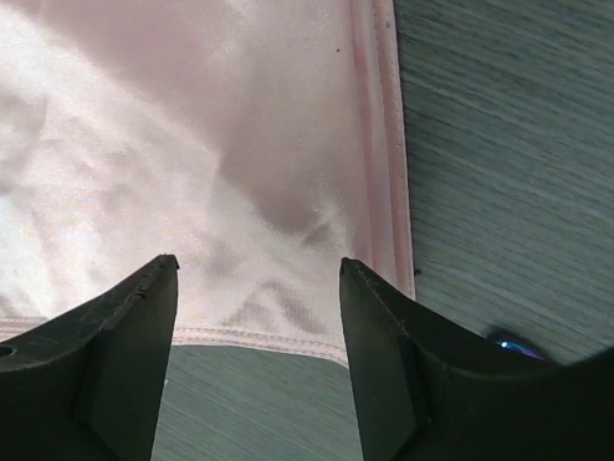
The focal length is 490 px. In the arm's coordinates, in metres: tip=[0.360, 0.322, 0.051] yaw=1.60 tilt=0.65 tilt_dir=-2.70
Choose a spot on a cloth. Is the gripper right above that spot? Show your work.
Cloth: pixel (105, 92)
Spot straight below the gripper: (281, 237)
Offset right in the image ≈ -0.068 m
Offset up in the image ≈ 0.050 m
Image right, in the arm's axes = (cos(yaw), sin(yaw)) = (cos(1.60), sin(1.60)) = (-0.029, 1.000)
Image up, in the arm's axes = (-sin(yaw), cos(yaw)) = (-1.000, -0.029)
Move = offset right × image right + offset up × image up = -0.068 × (-0.029, 1.000) + 0.050 × (-1.000, -0.029) = (-0.048, -0.069) m
Target = tip + move = (0.360, 0.322) + (-0.048, -0.069) = (0.312, 0.253) m
Length of the move = √((-0.048)² + (-0.069)²) = 0.084 m
Lined up (within 0.02 m)? 0.084 ≥ 0.02, so no
